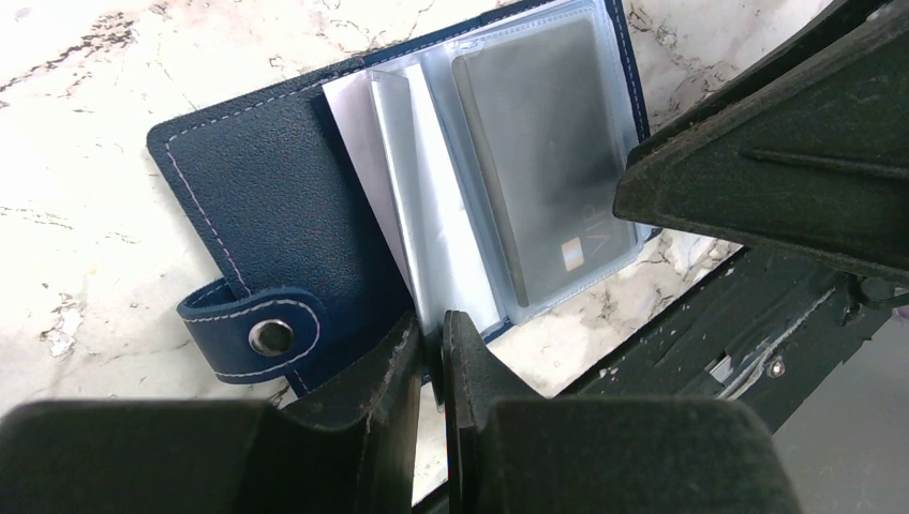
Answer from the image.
**Question:** Hey, could you tell me where the black VIP credit card sits relative to the gripper camera? Give me x, y, z in cm, with the axes defined as x right, y up, z forward.
**Answer:** (2.2, 5.8, 14.7)

